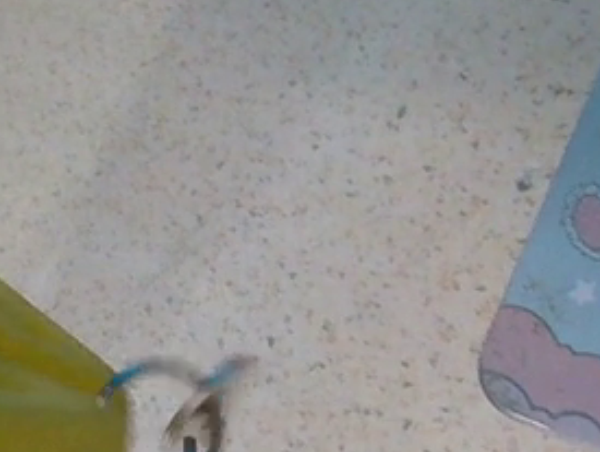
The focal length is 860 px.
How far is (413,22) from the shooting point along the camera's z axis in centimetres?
36.5

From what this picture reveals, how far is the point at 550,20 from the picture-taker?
0.327 meters

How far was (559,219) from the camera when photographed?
21.5 cm

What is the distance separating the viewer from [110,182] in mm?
455

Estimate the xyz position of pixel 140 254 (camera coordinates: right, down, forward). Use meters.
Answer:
(-0.079, 0.014, 0.421)

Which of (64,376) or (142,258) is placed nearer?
(64,376)

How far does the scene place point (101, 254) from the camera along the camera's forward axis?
0.439m

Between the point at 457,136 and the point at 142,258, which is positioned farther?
the point at 142,258

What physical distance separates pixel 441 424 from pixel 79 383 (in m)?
0.227

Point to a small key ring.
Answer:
(158, 431)

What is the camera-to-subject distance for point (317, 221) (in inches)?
14.16

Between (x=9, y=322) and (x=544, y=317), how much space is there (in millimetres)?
149

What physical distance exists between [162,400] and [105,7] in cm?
25.4

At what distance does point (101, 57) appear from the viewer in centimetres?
49.9

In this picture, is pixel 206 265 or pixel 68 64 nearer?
pixel 206 265

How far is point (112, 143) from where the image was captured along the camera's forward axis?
0.465 m

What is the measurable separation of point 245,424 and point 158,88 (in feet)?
0.648

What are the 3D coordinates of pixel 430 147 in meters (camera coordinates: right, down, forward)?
(0.049, -0.029, 0.339)
